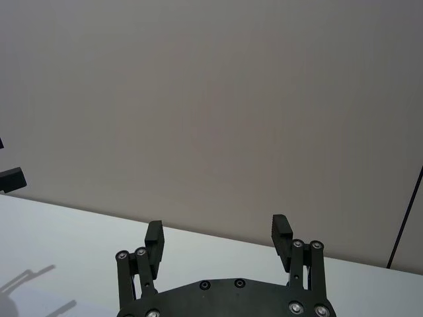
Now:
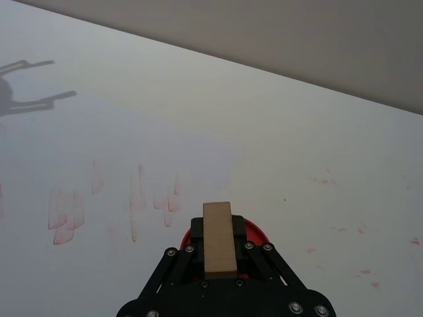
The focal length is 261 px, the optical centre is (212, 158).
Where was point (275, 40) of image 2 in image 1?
[239, 219]
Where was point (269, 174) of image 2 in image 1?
out of view
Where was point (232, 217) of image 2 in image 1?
out of view
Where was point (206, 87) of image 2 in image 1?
[188, 272]
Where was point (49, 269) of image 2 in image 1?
out of view
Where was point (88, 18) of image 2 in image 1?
[83, 207]
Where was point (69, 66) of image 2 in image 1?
[69, 269]
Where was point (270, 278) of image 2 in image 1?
on the gripper
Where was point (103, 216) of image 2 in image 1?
out of view
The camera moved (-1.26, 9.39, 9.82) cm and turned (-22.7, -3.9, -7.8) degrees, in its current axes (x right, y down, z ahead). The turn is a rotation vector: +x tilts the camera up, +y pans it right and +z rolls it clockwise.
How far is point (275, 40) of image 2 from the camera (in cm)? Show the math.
Same point in image 1: (239, 219)
Lens distortion: small
Corrected for the turn = (239, 219) rotated by (22.7, 3.9, 7.8) degrees = (255, 119)
Parallax in y = 119 − 40 = 79 px
Pixels from centre = 119 − 158 = -39 px
Depth = (focal length × move down − pixels from centre × move ahead) / parallax = (261 × 9.39 − (-39) × 9.82) / 79 = (2450.79 − (-382.98)) / 79 = 2833.77 / 79 = 35.9 cm
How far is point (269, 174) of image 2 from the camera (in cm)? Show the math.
Same point in image 1: out of view, so can't triangulate
Depth by eye ≈ 24.1 cm
